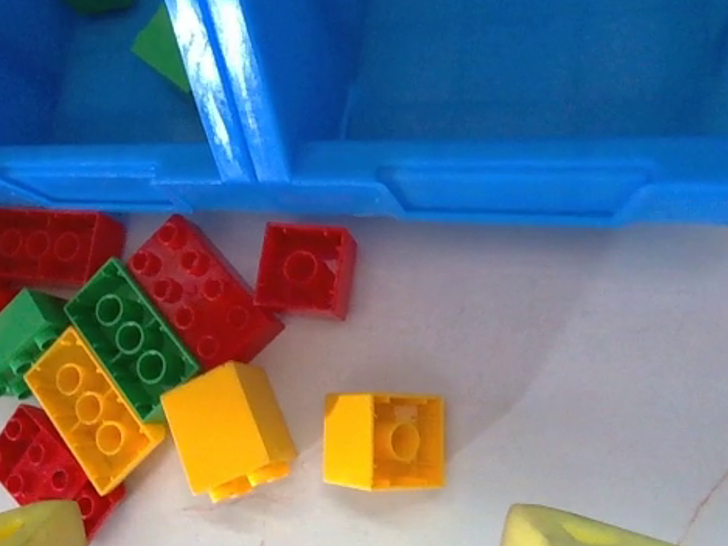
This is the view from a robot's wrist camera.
> For someone standing behind the camera and looking the same way, is the red studded plastic brick at x=197, y=290 to their left or right?
[1] left [2] right
1
> Suppose the yellow brick at x=235, y=445 gets bumped leftward in the photo. Does that move it toward the centre?
[1] no [2] yes
1
